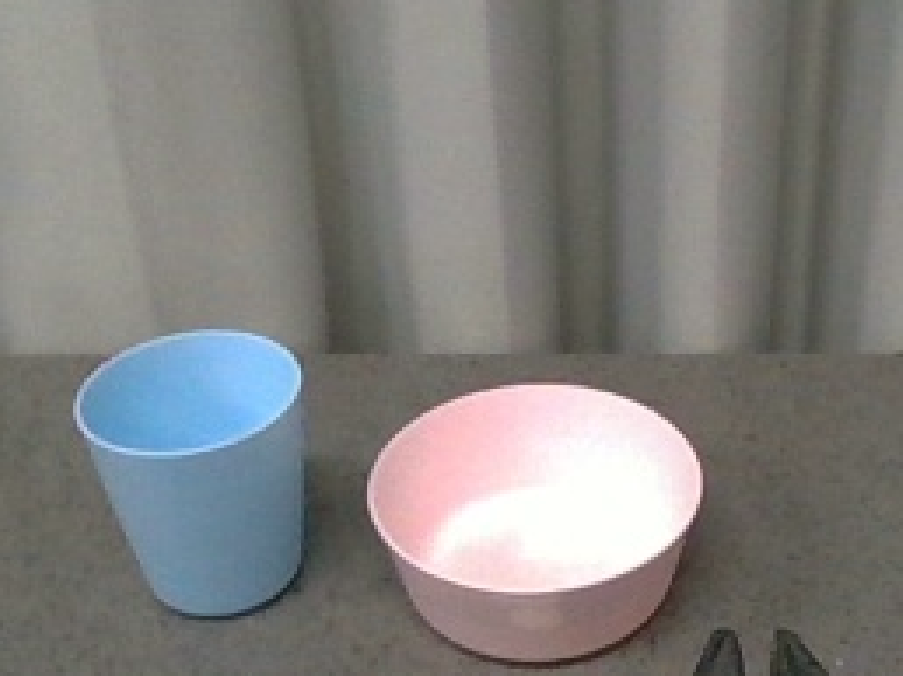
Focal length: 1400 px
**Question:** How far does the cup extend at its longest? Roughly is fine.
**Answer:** 0.10 m.

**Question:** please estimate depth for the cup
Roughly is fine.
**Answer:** 0.48 m.

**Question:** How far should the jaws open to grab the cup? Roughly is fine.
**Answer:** 0.07 m.

